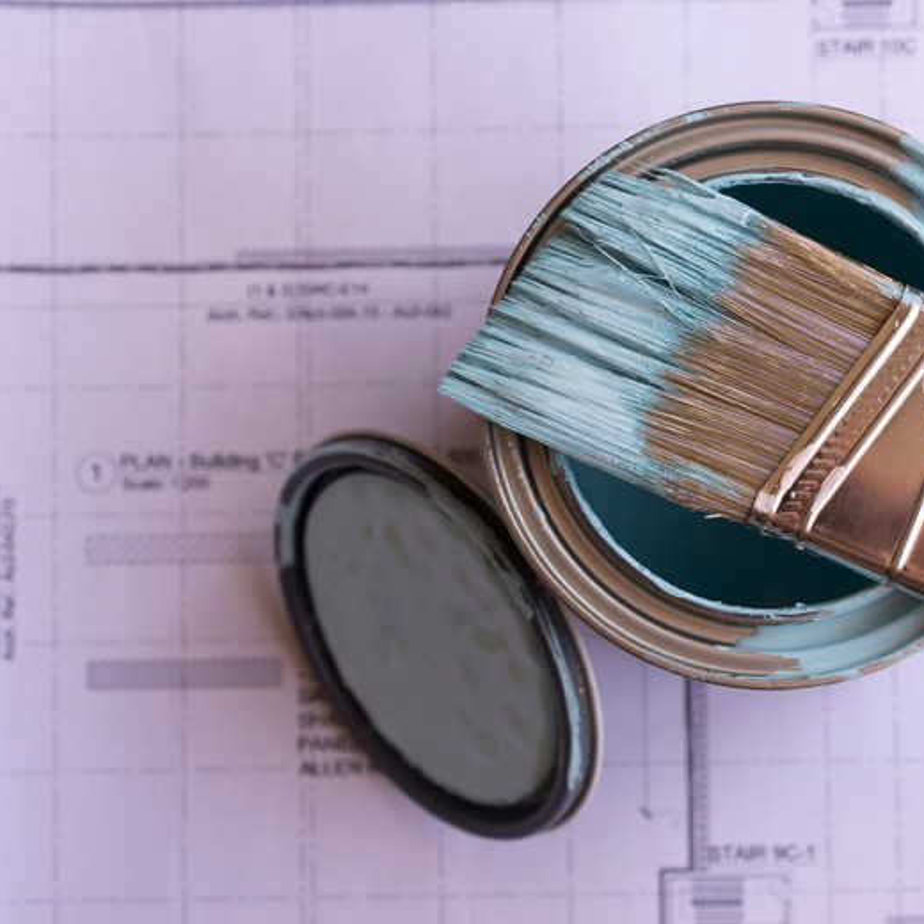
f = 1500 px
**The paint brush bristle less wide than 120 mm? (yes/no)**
yes

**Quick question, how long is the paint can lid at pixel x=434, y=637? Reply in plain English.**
The true length of the paint can lid at pixel x=434, y=637, not its pixel size, is 97 mm.

